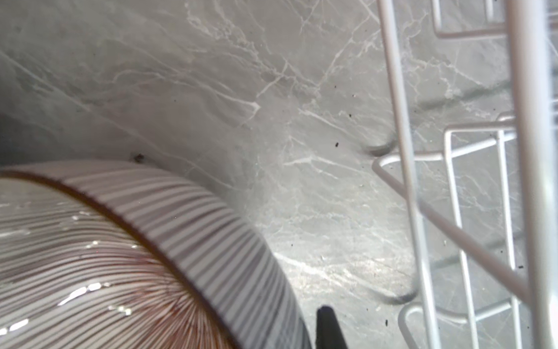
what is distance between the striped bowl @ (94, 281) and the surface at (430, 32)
Close to 17.2 cm.
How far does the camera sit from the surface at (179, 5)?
I'd estimate 13.5 cm.
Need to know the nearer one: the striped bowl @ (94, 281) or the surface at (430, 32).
The striped bowl @ (94, 281), it seems.
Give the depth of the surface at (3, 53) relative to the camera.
The surface at (3, 53) sits about 13.0 cm away.
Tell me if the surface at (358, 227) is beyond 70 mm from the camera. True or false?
True
